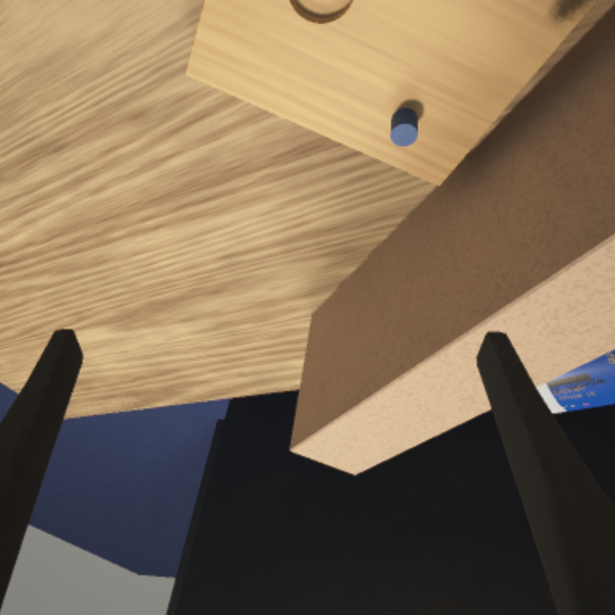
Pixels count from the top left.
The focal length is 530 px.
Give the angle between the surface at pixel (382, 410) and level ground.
approximately 0 deg
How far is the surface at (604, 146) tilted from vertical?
approximately 0 deg
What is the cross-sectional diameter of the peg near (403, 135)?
approximately 0.010 m
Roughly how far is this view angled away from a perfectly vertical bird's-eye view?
approximately 53 deg
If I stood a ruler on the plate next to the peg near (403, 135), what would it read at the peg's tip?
approximately 0.010 m
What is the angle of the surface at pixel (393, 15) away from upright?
approximately 90 deg
